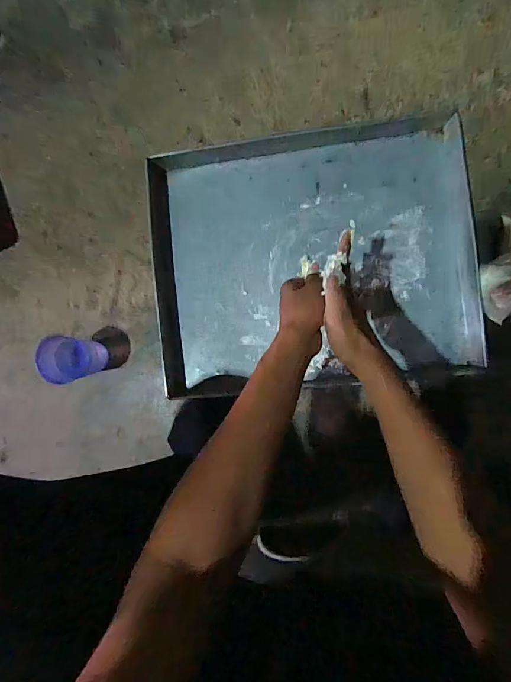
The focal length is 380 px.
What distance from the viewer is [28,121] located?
68.9cm

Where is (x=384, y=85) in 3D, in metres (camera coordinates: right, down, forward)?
(0.223, -0.442, 0.657)

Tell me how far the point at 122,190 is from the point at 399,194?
492 millimetres

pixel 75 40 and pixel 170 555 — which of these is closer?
pixel 170 555

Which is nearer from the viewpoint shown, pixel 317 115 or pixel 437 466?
pixel 437 466

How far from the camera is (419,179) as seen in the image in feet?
2.109

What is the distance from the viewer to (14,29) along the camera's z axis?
695 millimetres

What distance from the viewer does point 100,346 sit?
26.90 inches

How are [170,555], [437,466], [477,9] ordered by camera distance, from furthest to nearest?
1. [477,9]
2. [437,466]
3. [170,555]

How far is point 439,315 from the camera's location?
24.89 inches

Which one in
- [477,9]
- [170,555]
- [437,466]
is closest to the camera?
[170,555]

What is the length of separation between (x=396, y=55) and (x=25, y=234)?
738mm

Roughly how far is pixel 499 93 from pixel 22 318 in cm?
93.1

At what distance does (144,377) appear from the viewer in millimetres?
689

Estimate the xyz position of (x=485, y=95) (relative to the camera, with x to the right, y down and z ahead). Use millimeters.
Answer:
(391, -416, 643)

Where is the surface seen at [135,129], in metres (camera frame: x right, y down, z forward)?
(-0.217, -0.382, 0.687)

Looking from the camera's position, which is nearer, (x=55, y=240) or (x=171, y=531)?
(x=171, y=531)

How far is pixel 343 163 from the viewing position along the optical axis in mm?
651

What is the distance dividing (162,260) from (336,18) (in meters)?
0.523

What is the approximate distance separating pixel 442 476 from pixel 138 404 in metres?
0.518

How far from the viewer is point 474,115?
0.644 m

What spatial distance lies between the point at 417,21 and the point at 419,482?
752 mm

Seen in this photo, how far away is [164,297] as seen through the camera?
2.235ft
